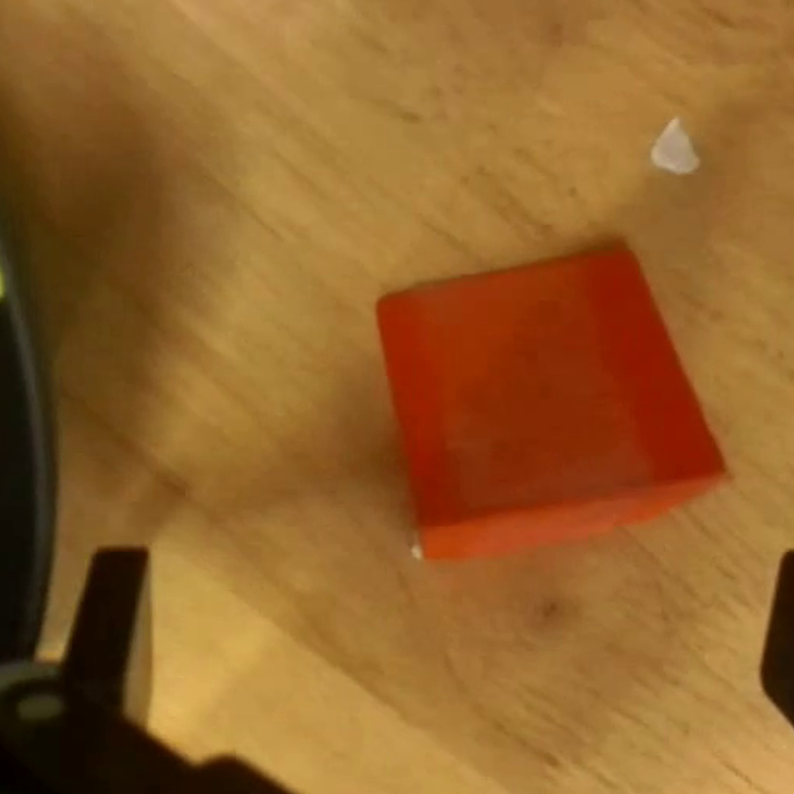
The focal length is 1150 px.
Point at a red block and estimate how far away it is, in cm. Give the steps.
Location: (557, 444)
Opposite edges: (401, 432), (684, 374)
Size in the image = sqrt((684 - 401)^2 + (432 - 374)^2) = 289 px
Real size: about 3.9 cm
Depth = focal length * real size / size in the image = 1150 * 3.9 / 289 = 15.5 cm
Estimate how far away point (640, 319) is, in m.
0.163
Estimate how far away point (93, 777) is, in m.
0.101
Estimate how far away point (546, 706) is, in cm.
20.8
